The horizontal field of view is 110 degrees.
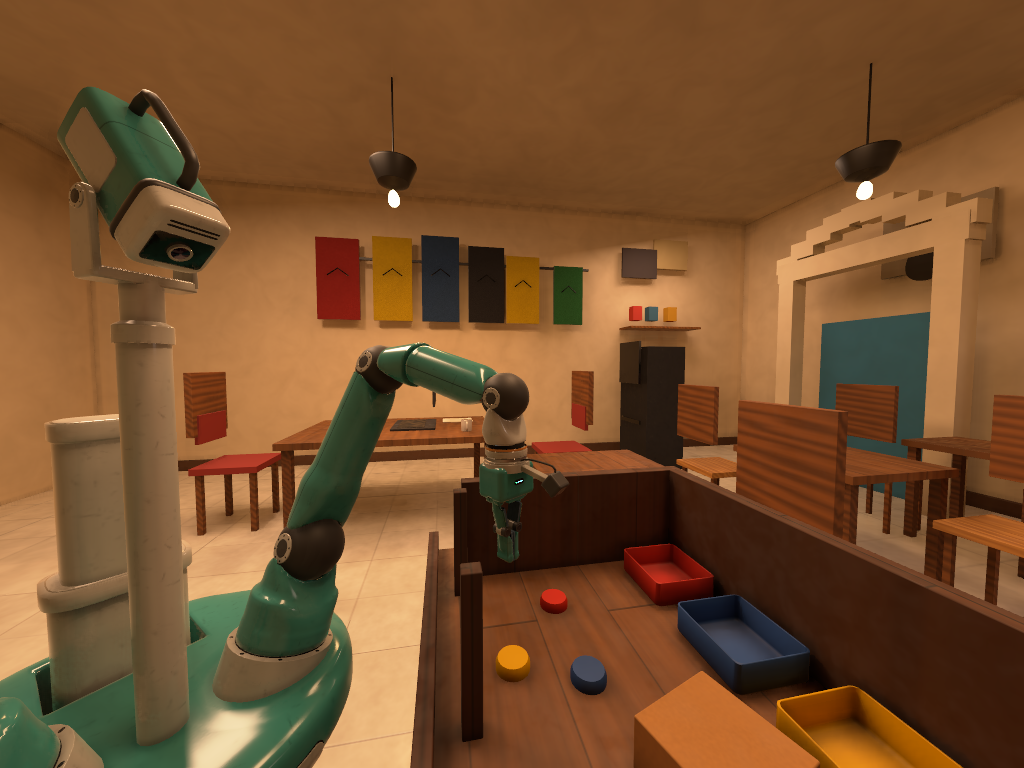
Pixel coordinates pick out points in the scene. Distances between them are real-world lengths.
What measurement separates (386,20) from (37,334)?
14.821 ft

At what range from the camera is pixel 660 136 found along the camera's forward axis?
3.52m

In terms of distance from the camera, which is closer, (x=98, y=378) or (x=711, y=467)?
(x=711, y=467)

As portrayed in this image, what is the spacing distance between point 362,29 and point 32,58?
2.50 m

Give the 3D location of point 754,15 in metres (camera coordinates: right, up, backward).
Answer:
(1.547, 2.351, -2.304)

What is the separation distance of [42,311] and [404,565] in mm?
4674

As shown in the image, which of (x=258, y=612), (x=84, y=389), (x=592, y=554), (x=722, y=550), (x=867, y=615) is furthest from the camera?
(x=84, y=389)

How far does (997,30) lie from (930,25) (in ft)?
1.61

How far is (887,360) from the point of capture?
354.1 cm

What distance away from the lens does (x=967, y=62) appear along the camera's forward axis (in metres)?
2.66

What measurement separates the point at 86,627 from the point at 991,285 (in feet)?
18.52

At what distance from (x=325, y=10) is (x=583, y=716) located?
3.54 meters

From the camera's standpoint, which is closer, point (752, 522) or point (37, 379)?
point (752, 522)

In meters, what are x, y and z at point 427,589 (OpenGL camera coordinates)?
(-0.150, -0.365, -0.641)

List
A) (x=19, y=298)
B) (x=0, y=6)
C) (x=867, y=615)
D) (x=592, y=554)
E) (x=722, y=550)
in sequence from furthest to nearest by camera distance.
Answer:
1. (x=19, y=298)
2. (x=0, y=6)
3. (x=592, y=554)
4. (x=722, y=550)
5. (x=867, y=615)

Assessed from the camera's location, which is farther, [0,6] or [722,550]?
[0,6]

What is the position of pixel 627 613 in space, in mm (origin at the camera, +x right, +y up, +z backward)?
(204, -405, -637)

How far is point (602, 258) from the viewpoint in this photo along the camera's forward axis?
5.30 m

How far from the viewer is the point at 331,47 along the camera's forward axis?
253.3cm

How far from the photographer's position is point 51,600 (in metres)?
0.52

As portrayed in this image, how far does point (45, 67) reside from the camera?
8.861 ft

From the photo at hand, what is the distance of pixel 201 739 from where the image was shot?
1.536 feet

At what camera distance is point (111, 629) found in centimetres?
55.9
